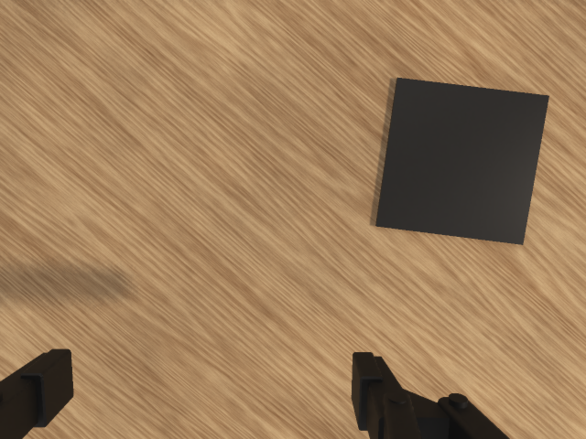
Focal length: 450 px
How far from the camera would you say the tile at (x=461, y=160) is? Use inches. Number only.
9.1
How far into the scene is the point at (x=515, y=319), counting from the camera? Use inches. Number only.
9.5
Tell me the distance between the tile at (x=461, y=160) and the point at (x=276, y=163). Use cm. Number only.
9.6
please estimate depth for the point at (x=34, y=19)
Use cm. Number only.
23.4
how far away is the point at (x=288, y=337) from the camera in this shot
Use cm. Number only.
24.6
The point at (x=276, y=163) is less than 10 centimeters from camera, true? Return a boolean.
false
